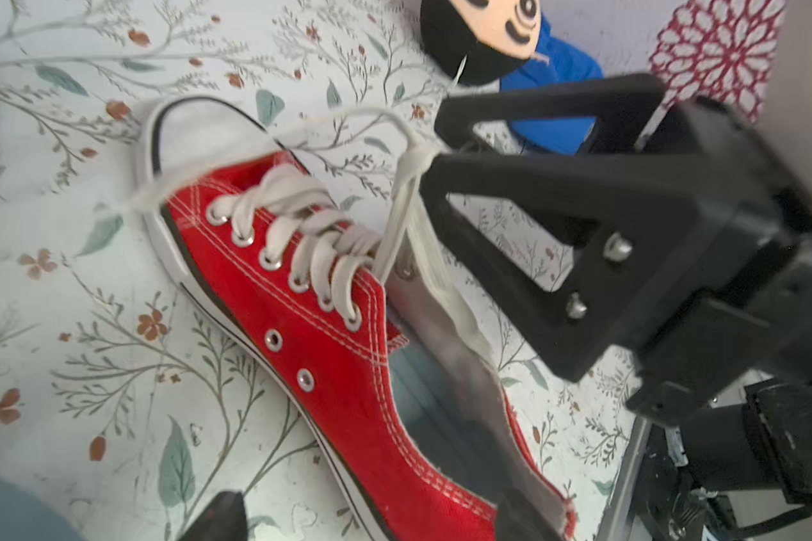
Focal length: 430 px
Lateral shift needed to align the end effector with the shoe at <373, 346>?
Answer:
0.1 inches left
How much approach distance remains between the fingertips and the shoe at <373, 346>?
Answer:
2.3 inches
